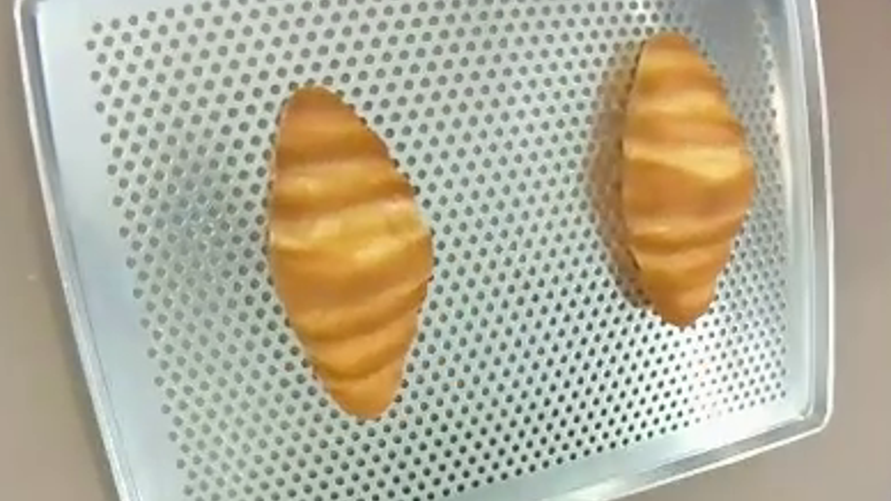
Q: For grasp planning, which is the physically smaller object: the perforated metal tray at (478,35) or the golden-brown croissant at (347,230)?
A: golden-brown croissant
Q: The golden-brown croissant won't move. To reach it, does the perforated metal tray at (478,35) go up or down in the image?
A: down
